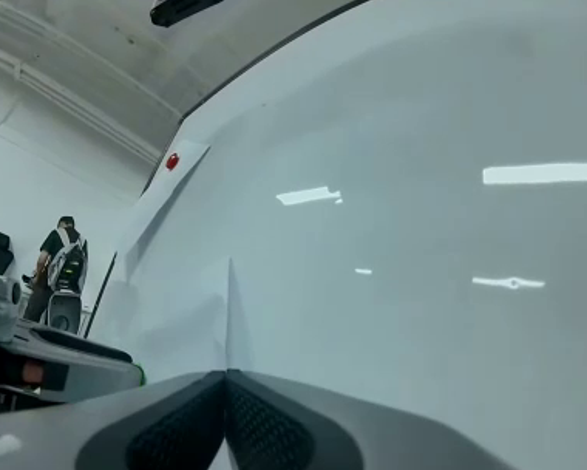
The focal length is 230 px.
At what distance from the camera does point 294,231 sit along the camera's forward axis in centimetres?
13.0

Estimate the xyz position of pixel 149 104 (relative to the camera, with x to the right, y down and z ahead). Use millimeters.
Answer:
(-1539, -1545, 2132)

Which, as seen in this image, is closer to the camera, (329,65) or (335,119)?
(335,119)

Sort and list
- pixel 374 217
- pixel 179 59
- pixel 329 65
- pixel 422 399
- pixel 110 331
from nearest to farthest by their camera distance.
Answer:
pixel 422 399 → pixel 374 217 → pixel 329 65 → pixel 110 331 → pixel 179 59

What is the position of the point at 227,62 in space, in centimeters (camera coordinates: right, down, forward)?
(-59.6, -187.8, 216.0)

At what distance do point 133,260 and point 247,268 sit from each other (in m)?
0.235

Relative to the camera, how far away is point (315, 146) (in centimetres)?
15.2

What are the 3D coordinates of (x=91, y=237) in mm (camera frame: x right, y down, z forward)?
(-2219, -11, 1970)

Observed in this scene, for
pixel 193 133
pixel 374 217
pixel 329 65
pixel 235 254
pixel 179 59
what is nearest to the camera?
pixel 374 217

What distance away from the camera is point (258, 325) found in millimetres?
113

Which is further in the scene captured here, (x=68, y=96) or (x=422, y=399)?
(x=68, y=96)

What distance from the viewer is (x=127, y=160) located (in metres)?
2.365

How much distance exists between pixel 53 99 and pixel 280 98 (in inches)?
117.05

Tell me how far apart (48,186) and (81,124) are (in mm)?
840

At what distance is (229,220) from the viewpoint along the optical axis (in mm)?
173

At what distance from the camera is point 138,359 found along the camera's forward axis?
161 millimetres

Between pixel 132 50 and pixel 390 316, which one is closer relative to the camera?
pixel 390 316

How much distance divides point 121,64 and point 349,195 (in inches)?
116.96

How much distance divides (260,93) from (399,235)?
0.238 meters

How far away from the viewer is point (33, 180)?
55.67 inches

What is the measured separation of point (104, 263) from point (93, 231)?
16.12 inches

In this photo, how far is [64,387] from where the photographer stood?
7.9cm

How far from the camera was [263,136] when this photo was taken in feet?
0.656
